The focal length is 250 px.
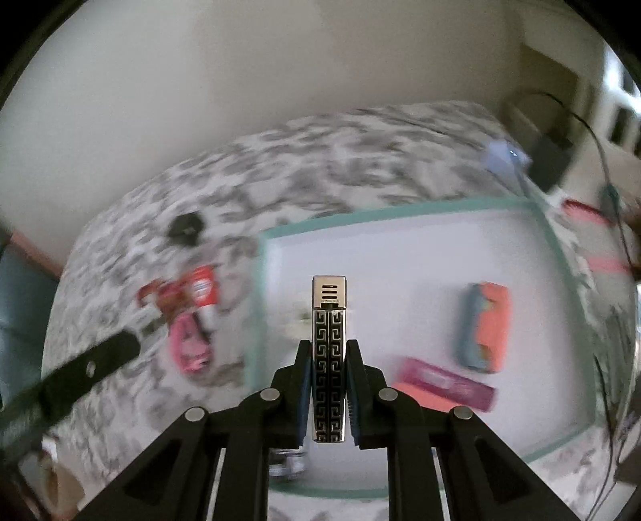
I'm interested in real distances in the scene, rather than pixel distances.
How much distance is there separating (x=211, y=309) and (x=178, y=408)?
123mm

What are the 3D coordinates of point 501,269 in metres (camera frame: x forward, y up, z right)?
(0.190, 0.012, 0.167)

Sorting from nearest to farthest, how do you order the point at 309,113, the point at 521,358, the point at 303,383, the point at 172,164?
1. the point at 303,383
2. the point at 521,358
3. the point at 309,113
4. the point at 172,164

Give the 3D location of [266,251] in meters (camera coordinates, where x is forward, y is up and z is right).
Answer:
(0.236, 0.031, -0.057)

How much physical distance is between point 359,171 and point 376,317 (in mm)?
184

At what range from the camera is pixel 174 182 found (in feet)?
1.363

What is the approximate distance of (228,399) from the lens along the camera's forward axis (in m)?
0.205

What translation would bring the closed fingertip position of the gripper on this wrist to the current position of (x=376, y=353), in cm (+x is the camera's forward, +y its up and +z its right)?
(6.1, -2.1, 4.0)

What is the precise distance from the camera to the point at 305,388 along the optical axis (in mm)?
86

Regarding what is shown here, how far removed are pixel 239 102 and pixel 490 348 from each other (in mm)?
555

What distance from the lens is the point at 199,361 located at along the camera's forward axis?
0.217 metres

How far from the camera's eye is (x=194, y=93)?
0.341 metres

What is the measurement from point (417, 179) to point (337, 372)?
24.5 centimetres

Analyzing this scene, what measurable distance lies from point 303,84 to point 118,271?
495 mm

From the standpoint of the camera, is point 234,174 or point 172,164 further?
point 172,164

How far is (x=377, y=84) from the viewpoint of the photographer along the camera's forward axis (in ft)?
1.144

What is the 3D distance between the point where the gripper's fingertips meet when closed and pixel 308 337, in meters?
0.083

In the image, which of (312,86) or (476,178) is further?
(312,86)

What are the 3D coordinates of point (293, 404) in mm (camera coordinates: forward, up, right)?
(76, -42, -11)

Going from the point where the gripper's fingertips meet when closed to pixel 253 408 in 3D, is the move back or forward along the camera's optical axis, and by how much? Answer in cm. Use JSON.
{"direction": "back", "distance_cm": 5.8}

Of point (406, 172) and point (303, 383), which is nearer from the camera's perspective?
point (303, 383)

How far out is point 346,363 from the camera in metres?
0.110

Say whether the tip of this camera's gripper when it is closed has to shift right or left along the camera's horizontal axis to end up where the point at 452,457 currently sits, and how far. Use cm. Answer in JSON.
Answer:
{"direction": "right", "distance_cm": 3.7}

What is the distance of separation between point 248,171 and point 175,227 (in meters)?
0.141

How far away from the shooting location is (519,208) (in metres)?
0.192

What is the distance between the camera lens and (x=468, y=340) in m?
0.158

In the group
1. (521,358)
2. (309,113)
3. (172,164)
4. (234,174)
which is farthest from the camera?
(172,164)
